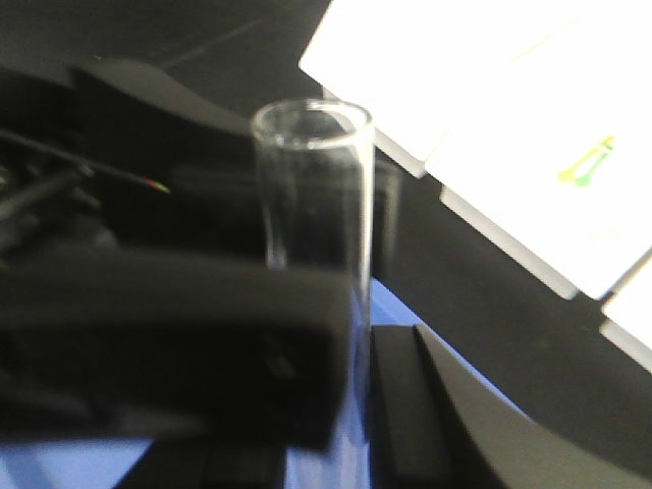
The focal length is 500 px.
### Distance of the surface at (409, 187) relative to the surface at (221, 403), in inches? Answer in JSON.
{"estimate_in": 16.4}

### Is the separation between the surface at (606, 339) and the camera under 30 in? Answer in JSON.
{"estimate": true}

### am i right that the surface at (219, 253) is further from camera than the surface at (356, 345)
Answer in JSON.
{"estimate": true}

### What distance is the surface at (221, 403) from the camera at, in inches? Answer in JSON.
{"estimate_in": 2.5}

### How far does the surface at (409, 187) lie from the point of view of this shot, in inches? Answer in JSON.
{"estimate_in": 18.4}

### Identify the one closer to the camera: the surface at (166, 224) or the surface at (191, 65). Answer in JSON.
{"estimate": "surface at (166, 224)"}

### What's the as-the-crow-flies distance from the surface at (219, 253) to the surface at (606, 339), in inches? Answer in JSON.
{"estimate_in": 14.4}

